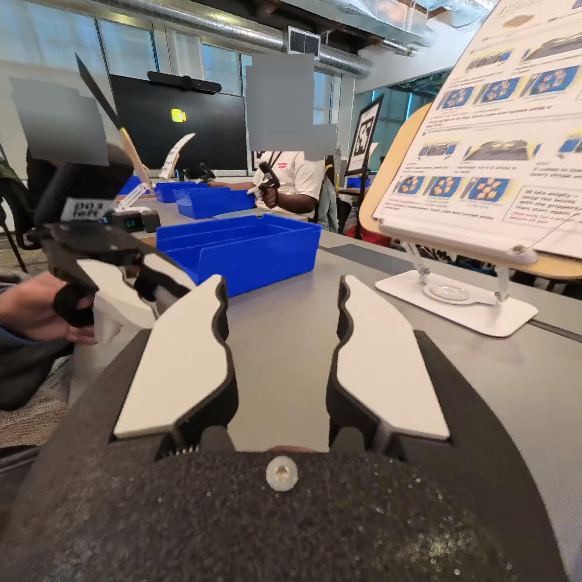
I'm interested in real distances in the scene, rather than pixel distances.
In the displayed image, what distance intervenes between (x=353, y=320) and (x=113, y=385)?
78 mm

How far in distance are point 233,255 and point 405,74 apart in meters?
6.27

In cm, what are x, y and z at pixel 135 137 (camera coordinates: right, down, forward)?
(-199.2, -195.6, 327.6)

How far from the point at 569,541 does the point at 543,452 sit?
6.7cm

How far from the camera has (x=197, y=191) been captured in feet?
3.63

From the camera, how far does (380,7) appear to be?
3.58 metres

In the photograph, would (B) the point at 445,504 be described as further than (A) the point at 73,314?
No

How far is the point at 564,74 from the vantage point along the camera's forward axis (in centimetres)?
32.9

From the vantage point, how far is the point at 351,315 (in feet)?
0.32

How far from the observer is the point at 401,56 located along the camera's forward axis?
15.746 ft

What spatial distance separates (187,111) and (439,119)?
13.260 ft

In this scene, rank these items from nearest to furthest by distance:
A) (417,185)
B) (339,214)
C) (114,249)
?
(114,249)
(417,185)
(339,214)

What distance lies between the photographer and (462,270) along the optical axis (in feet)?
2.00

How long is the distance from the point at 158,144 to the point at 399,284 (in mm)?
4013

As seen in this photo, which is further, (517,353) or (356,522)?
(517,353)

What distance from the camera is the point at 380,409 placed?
0.07 m

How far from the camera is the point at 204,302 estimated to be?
10.2 centimetres

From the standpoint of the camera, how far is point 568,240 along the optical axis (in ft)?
0.93

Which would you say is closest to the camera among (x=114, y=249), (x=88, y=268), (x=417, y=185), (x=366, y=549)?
(x=366, y=549)

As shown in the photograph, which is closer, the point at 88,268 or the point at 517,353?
the point at 88,268

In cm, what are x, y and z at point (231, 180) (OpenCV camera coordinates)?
(-101.9, -186.5, 435.7)

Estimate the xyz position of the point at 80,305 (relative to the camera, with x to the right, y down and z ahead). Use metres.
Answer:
(-0.180, 0.012, 0.216)

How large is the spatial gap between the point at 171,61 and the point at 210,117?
4.291 feet
